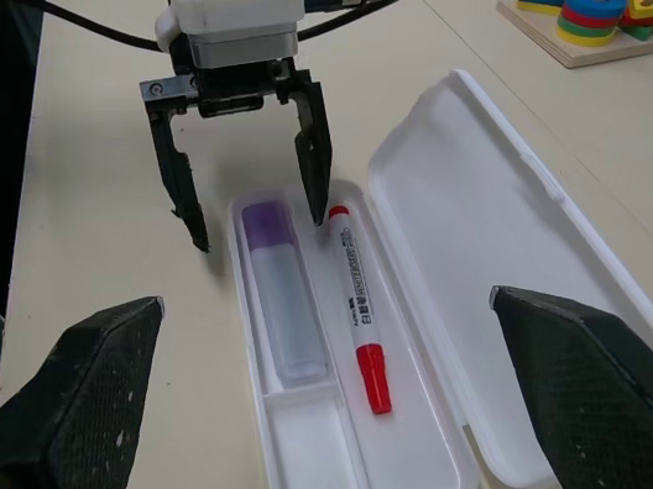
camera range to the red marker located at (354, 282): 26.8 centimetres.
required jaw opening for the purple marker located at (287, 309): 2.6 centimetres.
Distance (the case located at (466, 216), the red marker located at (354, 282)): 6.8 centimetres.
